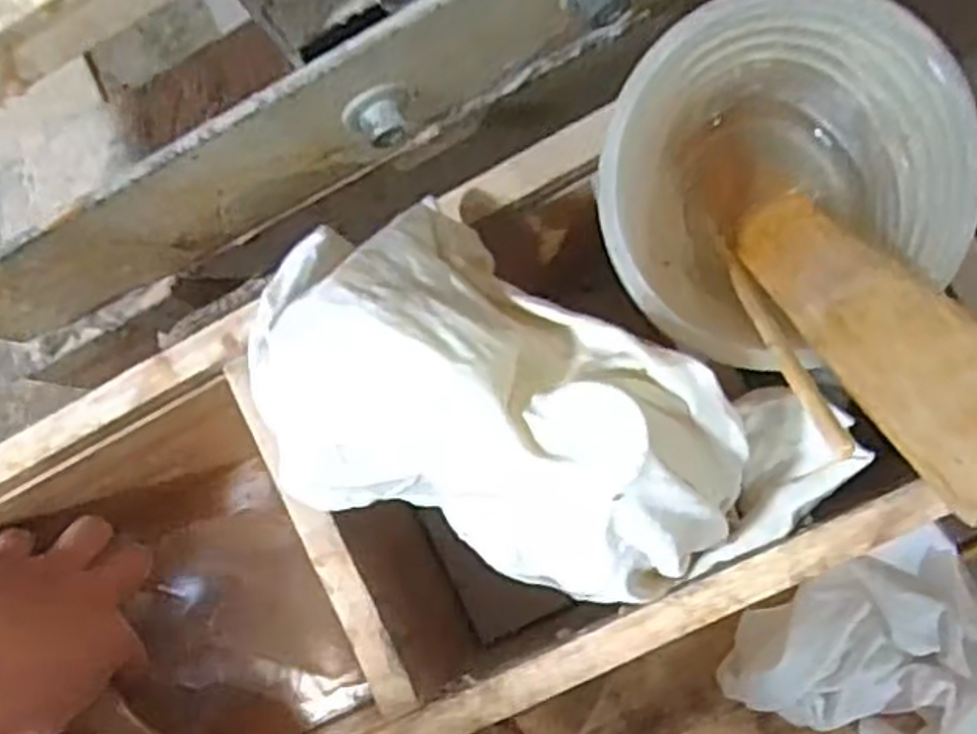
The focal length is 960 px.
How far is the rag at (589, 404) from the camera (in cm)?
32.1
